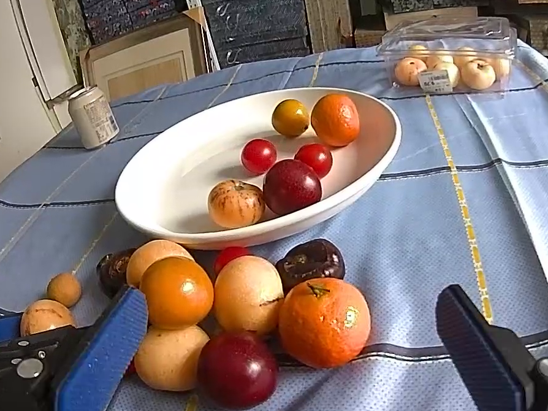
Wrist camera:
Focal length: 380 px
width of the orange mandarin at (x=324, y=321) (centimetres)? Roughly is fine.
5 centimetres
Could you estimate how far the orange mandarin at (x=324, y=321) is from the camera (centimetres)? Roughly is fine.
17 centimetres
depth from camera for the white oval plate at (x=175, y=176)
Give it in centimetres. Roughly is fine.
37 centimetres
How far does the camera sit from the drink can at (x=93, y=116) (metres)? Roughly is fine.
0.51 metres
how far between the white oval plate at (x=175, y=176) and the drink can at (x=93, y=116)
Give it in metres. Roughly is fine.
0.24 metres
